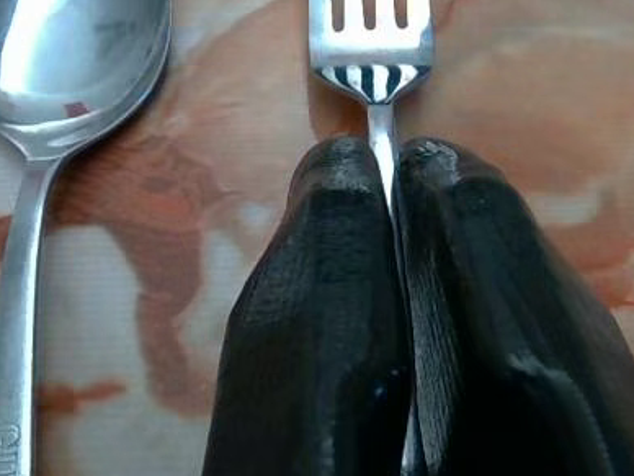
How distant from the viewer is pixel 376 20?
13.3 centimetres

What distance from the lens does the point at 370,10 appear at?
5.41 inches

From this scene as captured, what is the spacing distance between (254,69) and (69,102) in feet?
0.121

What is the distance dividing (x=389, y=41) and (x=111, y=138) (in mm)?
58

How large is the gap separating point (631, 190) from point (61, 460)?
99mm

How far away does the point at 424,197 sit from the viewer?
8.0 centimetres

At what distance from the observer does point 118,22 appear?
0.122m

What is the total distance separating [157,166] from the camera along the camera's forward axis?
11.3 cm

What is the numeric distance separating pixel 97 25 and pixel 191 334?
0.064 meters

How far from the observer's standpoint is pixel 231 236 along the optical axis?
108 millimetres

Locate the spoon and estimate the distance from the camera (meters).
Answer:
(56, 33), 0.121 meters

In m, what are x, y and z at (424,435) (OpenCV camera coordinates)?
(0.012, 0.023, 0.080)

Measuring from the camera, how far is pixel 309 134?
118mm

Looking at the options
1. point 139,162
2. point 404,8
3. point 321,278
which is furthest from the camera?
point 404,8

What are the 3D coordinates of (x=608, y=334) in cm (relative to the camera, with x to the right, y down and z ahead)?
(2.8, 0.9, 6.6)

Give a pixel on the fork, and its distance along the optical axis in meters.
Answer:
(371,49), 0.129 meters

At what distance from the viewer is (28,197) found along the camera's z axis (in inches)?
4.16

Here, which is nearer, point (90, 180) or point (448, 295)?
point (448, 295)
